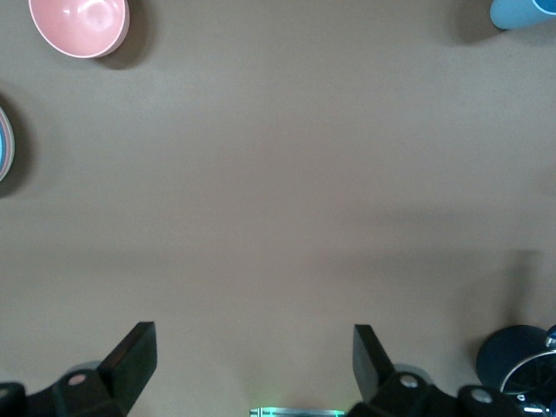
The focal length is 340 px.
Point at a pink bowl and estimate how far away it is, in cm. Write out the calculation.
Position in the image: (82, 28)
Endpoints: (37, 29), (127, 29)
Span in pixels = 127 - 37 = 90 px
Real span: about 13.1 cm
Depth = focal length * real span / span in pixels = 340 * 13.1 / 90 = 49.5 cm
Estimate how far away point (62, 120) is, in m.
0.559
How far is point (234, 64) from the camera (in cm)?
52.7
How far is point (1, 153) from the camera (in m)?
0.529
